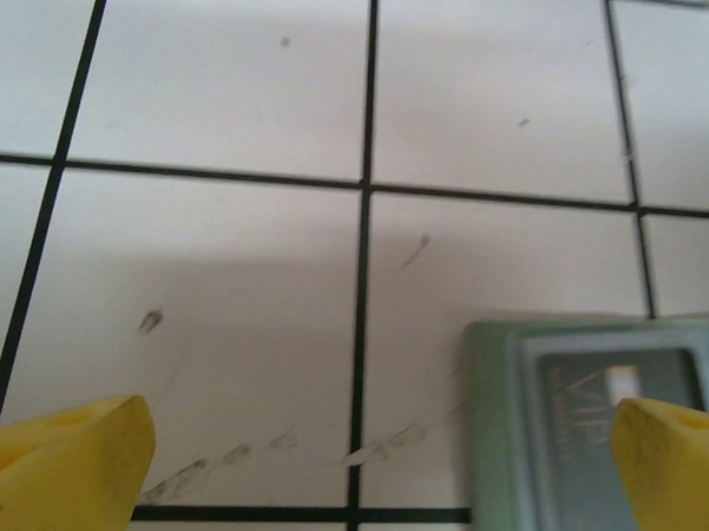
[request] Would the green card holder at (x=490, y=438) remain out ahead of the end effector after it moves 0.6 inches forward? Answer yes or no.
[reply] Yes
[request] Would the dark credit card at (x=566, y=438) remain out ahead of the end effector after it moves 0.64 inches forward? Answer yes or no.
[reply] Yes
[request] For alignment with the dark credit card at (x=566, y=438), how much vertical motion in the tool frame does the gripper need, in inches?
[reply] Down 1.4 inches
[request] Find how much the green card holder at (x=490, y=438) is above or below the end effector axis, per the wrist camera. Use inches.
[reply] Down 1.6 inches
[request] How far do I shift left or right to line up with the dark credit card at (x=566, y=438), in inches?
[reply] Right 2.1 inches
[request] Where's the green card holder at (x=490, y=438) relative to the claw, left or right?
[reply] Right
